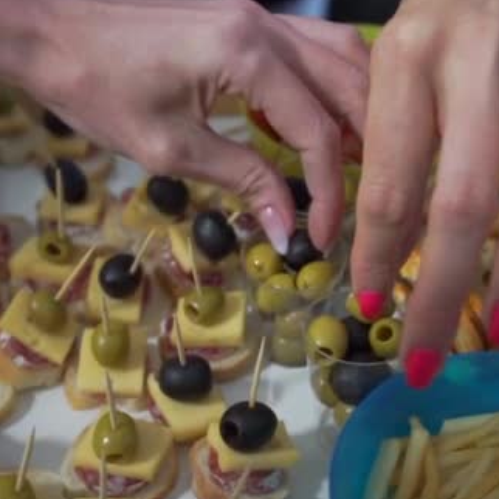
The wooden toothpick seen at (x=258, y=374) — depth, in centimetres? Just the number.
Answer: 51.0
Please report the distance between the lens and the surface at (x=20, y=209). [centimetres] Just the number.
Answer: 65.0
the depth at the glass bowl of olives seen at (x=347, y=357), in centimetres? Just the number.
Answer: 54.7
Can you see whether the surface at (x=101, y=70) or the surface at (x=482, y=165) is farther from the camera?
Answer: surface at (x=101, y=70)
Is it more than 70cm from the camera to the surface at (x=192, y=419)? Answer yes or no.
Answer: no
distance the glass bowl of olives seen at (x=347, y=357) and the wooden toothpick seen at (x=258, y=374)
[centimetres] Just the number.
Answer: 5.0
